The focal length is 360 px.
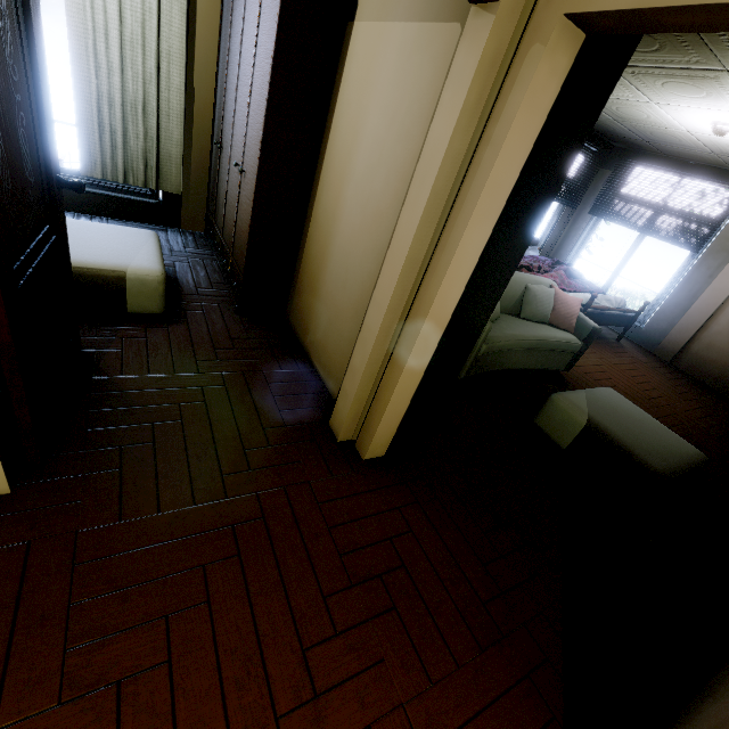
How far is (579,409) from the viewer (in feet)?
9.34

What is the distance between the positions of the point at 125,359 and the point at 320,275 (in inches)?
56.1

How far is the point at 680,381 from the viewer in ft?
18.2

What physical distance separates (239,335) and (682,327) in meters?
7.01

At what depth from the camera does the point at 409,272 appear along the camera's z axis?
174cm

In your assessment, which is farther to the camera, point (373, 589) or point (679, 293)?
point (679, 293)

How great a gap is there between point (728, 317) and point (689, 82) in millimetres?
4068

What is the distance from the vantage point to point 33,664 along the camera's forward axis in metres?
1.12

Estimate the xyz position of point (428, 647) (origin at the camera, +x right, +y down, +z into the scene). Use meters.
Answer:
(0.26, 1.16, 1.50)

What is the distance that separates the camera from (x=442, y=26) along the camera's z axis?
5.37 feet

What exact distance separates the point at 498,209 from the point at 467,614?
179 centimetres

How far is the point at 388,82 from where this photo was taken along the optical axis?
198 centimetres

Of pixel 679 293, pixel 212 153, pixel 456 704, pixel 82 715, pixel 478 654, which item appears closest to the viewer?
pixel 82 715

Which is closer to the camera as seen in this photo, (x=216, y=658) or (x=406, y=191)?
(x=216, y=658)

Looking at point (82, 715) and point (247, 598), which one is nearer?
point (82, 715)

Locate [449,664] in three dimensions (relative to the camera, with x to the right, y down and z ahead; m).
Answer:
(0.34, 1.21, 1.47)

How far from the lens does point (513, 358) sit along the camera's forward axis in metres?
3.73

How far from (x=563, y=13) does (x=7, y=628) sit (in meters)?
2.64

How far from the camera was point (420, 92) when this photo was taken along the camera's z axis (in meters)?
1.77

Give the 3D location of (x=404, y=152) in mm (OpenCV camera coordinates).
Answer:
(209, -1098, 1884)

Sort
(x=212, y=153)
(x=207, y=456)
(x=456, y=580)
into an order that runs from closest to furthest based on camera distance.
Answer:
(x=456, y=580), (x=207, y=456), (x=212, y=153)

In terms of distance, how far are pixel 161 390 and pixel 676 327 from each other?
7.59 m

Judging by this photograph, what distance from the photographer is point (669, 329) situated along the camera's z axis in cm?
621
